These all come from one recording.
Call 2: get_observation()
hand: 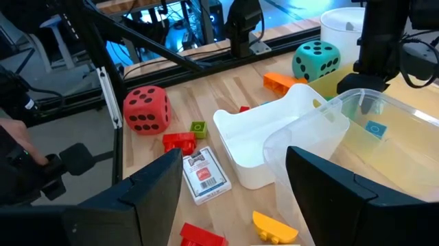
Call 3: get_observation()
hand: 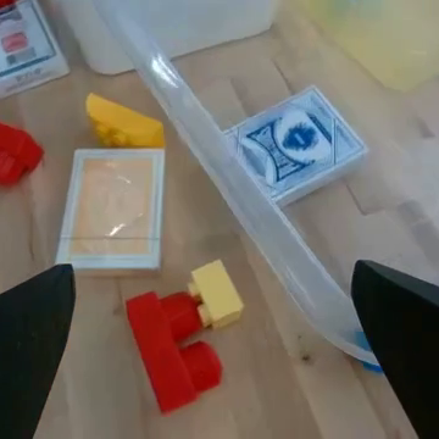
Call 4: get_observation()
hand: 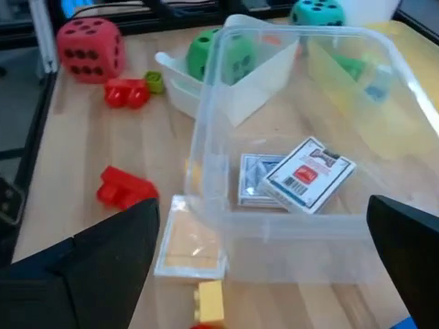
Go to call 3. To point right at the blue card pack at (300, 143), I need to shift 7cm right and 1cm up.
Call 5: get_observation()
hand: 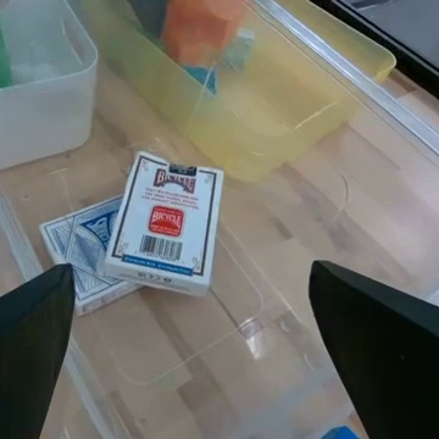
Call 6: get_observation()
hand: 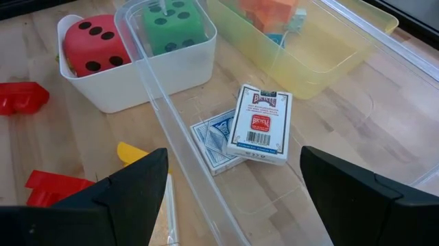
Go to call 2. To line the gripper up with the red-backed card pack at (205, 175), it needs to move 3cm left.
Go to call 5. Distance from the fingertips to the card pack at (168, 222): 15cm.
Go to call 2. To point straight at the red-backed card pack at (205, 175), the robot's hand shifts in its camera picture down.
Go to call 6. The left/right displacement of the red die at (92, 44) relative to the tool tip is 17cm left.
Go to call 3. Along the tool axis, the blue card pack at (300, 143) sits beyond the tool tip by 19cm.
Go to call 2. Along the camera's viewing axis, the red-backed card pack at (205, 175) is 39cm out.
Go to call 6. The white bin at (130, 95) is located 24cm from the end effector's fingertips.
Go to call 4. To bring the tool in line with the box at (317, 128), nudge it right.
